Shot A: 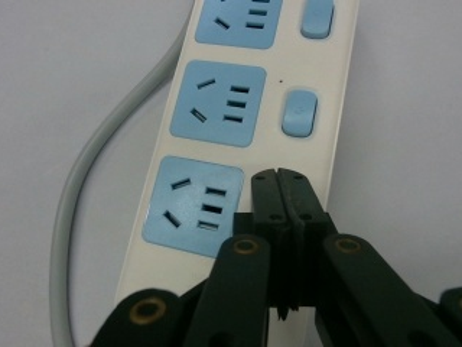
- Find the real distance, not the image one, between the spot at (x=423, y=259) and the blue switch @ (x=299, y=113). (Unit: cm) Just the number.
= 8
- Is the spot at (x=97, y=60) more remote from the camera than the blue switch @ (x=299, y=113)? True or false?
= True
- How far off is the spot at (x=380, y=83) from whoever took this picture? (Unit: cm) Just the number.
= 14
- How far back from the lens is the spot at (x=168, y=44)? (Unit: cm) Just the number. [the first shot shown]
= 17
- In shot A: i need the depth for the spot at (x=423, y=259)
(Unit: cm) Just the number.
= 12
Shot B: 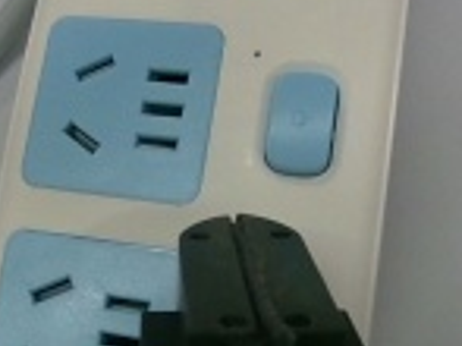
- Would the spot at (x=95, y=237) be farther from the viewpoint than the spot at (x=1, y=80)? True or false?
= False
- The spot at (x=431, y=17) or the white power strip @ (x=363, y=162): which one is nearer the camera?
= white power strip @ (x=363, y=162)
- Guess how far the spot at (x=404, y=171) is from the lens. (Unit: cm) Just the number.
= 15
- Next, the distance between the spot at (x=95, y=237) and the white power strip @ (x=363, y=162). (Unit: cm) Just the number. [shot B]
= 5
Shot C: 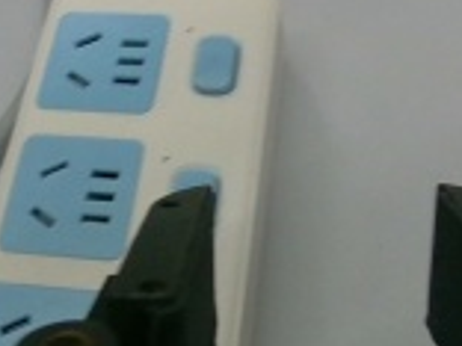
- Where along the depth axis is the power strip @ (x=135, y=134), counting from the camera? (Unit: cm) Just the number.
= 18
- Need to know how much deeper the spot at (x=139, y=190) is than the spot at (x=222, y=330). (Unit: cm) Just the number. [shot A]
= 11
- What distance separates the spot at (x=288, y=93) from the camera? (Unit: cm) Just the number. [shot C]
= 21
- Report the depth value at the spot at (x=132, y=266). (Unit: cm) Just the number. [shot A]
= 12
